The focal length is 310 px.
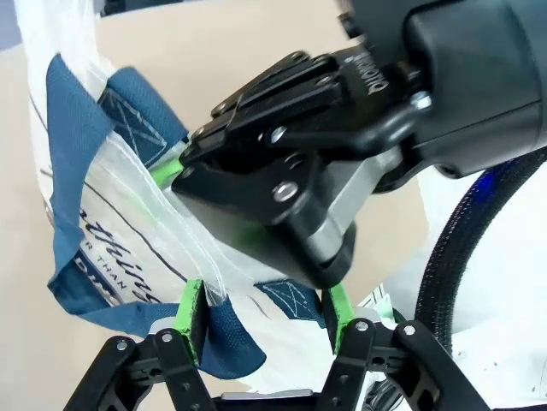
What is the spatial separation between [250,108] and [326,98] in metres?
0.026

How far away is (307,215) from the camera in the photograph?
6.0 centimetres

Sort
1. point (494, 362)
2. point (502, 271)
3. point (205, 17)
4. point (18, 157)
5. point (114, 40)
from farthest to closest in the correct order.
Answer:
1. point (502, 271)
2. point (494, 362)
3. point (205, 17)
4. point (114, 40)
5. point (18, 157)

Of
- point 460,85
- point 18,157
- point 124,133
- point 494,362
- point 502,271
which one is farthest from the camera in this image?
point 502,271

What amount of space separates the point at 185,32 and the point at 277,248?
436 mm

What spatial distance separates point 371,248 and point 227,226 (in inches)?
21.76

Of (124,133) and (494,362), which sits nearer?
(124,133)

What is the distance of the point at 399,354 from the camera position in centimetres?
9.0

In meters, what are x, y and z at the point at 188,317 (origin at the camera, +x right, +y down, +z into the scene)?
(-0.033, 0.041, 0.112)

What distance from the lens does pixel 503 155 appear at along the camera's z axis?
7.1cm

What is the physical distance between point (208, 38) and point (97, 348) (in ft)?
1.498

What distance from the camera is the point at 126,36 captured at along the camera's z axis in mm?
341

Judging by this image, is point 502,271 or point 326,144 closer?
point 326,144

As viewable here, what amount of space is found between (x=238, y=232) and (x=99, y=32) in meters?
0.411

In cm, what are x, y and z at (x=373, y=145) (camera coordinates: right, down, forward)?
(2.3, -1.5, 6.8)

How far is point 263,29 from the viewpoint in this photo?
0.457 m

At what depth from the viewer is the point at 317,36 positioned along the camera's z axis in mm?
520

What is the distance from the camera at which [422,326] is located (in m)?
0.095

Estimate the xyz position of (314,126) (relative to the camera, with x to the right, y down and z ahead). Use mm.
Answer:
(11, -22, 80)

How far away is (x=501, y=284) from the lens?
1.946ft

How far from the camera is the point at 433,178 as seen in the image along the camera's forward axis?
2.291 ft

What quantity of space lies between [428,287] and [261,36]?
0.465m
